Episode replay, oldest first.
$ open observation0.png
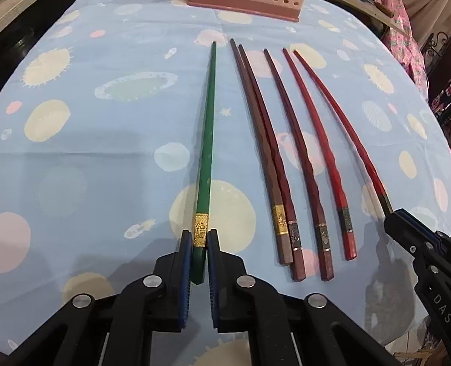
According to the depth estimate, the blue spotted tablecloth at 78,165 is 0.141 meters from the camera.
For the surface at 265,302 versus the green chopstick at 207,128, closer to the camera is the surface at 265,302.
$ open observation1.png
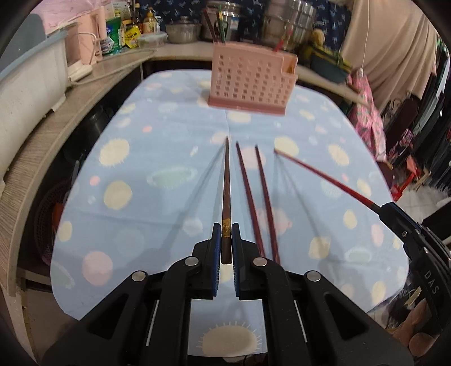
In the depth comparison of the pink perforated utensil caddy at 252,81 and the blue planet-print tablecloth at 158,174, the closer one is the blue planet-print tablecloth.
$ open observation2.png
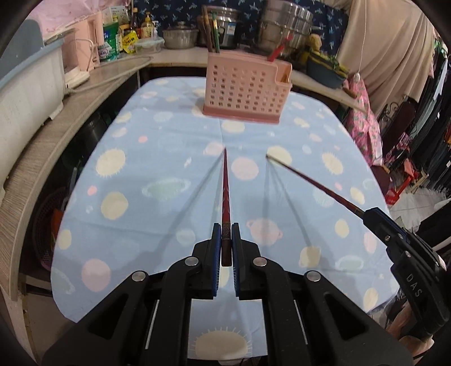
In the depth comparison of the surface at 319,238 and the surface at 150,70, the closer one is the surface at 319,238.
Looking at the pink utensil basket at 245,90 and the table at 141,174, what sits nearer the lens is the table.
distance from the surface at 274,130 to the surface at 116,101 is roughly 0.575 meters
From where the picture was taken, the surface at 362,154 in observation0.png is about 0.192 meters away.
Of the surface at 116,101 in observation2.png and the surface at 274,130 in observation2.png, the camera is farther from the surface at 116,101 in observation2.png.
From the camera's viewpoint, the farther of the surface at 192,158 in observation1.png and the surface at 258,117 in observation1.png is the surface at 258,117 in observation1.png.
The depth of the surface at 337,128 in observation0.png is 0.204 meters.
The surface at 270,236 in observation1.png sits 0.212 meters from the camera.
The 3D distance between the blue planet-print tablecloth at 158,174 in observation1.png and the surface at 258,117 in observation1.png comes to 0.245 meters.
